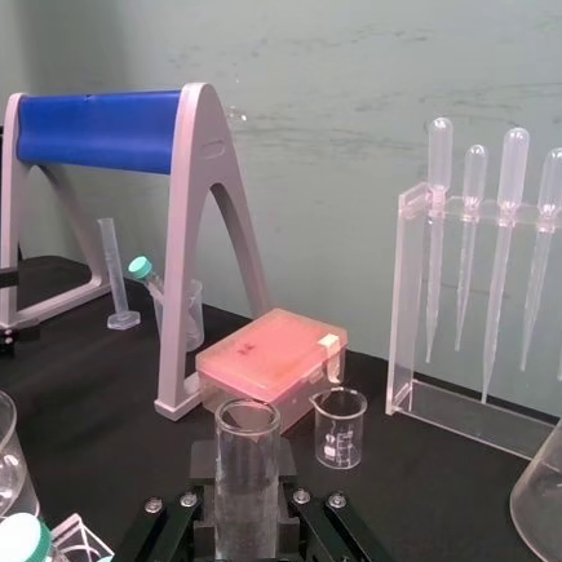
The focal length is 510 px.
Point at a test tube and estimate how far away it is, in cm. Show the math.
Position in the image: (247, 487)
Edge pixels: (216, 479), (278, 479)
Size in the image = 278 - 216 = 62 px
Actual size ≈ 1.7 cm
Depth = focal length · actual size / size in the image = 510 · 1.7 / 62 = 14.0 cm
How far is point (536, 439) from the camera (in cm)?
38.0
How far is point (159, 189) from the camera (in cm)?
106.1
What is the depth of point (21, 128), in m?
0.574
